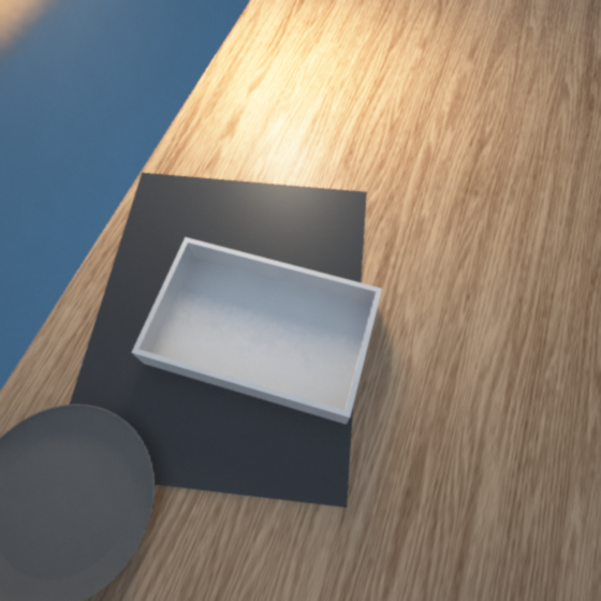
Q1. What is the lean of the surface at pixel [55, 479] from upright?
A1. 90 degrees

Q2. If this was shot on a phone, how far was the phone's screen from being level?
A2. 24 degrees

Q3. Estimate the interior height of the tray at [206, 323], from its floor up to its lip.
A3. 0.042 metres

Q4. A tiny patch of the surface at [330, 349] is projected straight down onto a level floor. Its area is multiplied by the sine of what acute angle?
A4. 90 degrees

